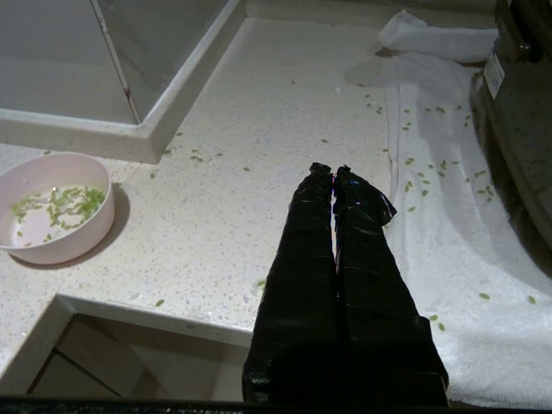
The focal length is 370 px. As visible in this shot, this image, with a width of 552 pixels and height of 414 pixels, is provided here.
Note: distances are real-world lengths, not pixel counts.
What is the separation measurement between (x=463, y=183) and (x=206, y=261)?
0.296 meters

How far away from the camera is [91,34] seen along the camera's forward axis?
35.5 centimetres

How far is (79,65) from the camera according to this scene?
1.259ft

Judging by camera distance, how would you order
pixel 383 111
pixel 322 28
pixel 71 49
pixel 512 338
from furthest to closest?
pixel 322 28, pixel 383 111, pixel 71 49, pixel 512 338

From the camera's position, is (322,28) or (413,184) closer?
(413,184)

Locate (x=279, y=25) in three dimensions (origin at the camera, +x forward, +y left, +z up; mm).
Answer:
(680, -8, 329)

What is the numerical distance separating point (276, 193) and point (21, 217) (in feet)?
0.858

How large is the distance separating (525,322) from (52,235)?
1.490ft

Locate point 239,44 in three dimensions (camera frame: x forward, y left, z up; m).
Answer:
(0.635, 0.060, 0.273)

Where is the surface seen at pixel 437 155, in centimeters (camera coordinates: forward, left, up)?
(44.5, -19.8, 6.2)

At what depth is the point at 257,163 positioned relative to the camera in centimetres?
44.9

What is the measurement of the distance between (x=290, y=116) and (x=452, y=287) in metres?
0.298

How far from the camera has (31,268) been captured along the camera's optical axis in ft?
1.184

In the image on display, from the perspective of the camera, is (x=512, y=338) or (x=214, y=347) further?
(x=214, y=347)

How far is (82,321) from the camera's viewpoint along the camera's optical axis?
0.393m

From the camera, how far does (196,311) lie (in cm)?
33.2

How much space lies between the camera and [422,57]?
580 mm

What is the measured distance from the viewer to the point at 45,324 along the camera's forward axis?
0.338m

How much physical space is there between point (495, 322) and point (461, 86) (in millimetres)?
361

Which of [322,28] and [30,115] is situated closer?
[30,115]

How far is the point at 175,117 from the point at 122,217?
0.151 m

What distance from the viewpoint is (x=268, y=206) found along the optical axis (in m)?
0.404

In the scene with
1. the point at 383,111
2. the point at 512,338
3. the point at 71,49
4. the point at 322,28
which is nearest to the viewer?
the point at 512,338
